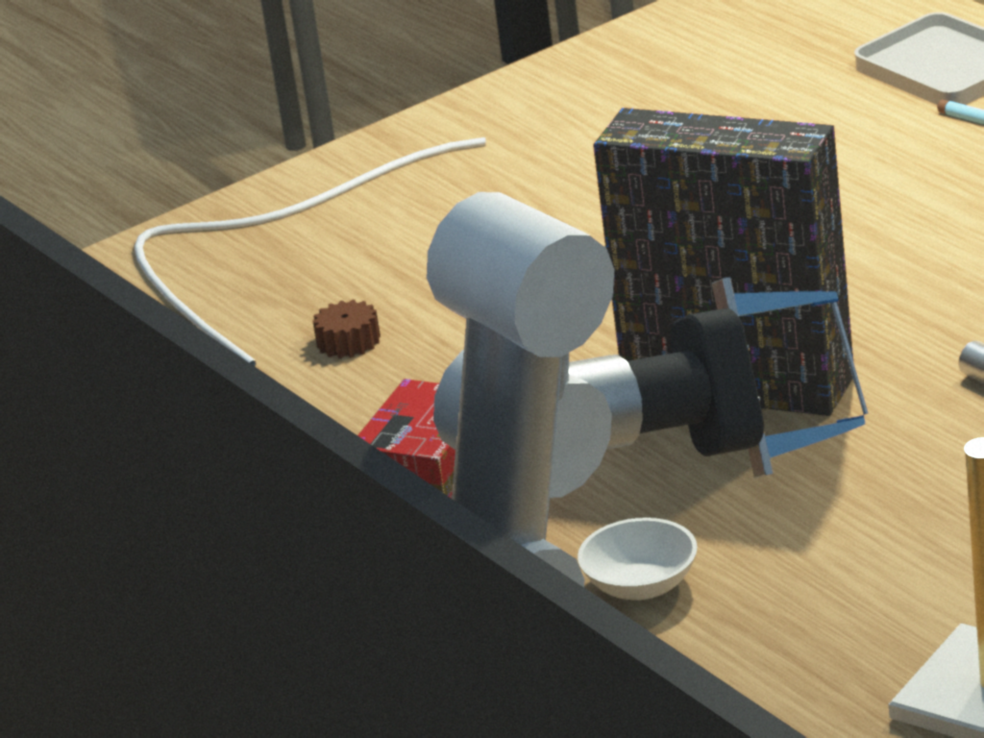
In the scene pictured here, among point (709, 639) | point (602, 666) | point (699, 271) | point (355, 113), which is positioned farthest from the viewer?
point (355, 113)

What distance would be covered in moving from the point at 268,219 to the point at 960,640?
0.872 m

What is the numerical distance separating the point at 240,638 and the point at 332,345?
1.735 ft

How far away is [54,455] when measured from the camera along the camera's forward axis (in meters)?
2.486

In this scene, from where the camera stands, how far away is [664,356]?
230.9 centimetres

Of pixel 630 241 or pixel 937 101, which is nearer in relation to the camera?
pixel 630 241

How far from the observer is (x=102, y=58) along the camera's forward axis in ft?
16.572

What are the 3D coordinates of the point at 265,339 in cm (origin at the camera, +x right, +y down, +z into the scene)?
(-17.9, -2.3, 286.6)

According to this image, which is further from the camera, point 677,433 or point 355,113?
point 355,113

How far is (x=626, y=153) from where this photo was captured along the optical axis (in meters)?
2.615

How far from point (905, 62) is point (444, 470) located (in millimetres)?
806

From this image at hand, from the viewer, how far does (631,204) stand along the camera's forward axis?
2.636 m

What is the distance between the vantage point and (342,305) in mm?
2850

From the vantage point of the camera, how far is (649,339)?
2695mm

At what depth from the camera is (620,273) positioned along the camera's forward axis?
8.771 ft

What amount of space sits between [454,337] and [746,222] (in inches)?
12.68

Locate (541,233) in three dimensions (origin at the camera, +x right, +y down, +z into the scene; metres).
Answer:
(0.029, -0.079, 2.115)
